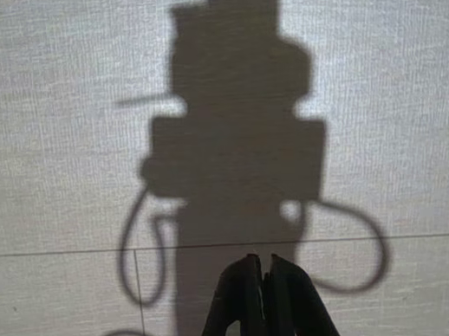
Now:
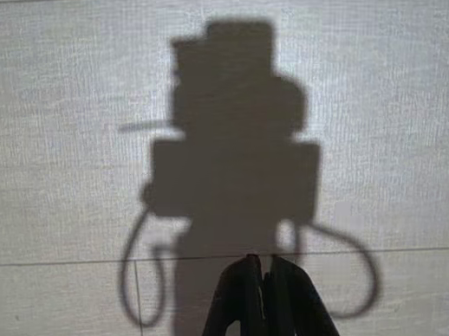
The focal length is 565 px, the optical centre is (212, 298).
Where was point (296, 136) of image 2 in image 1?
[301, 109]
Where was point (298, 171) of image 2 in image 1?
[303, 154]
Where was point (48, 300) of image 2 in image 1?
[45, 291]
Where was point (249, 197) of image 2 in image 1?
[252, 182]
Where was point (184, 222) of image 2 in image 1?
[185, 210]
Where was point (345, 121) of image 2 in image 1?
[353, 102]
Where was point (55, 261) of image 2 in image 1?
[52, 251]
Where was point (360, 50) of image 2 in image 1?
[368, 26]
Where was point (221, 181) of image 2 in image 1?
[223, 166]
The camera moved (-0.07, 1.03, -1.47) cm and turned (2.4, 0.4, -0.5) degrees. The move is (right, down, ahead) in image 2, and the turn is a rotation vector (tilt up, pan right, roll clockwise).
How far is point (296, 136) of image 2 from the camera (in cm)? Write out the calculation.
Match in image 1: (301, 109)
Lens distortion: small
With the camera's turn undone = (301, 109) rotated by (-2.4, -0.4, 0.5) degrees = (297, 136)
Shift in x = 297 - 296 = 1 px, too small to triangulate
Depth by eye ~ 43.2 cm
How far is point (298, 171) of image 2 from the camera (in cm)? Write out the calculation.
Match in image 1: (303, 154)
Lens distortion: small
With the camera's turn undone = (303, 154) rotated by (-2.4, -0.4, 0.5) degrees = (299, 180)
Shift in y = 180 - 171 = 9 px, too small to triangulate
Depth by eye ~ 44.1 cm
